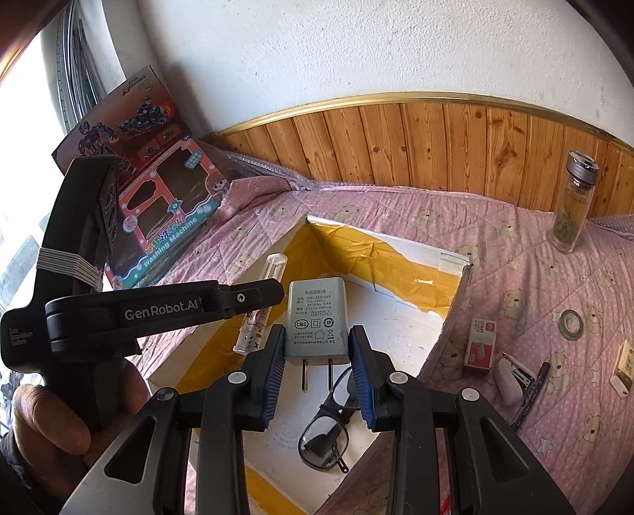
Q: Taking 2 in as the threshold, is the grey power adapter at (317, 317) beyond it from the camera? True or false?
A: True.
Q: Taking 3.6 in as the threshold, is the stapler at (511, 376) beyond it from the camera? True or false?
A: True.
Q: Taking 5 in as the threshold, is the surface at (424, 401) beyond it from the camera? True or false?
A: False.
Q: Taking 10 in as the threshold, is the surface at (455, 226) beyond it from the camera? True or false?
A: True.
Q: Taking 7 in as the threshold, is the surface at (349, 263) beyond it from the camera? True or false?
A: True.
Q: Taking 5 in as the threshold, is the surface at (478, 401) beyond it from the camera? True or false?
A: False.
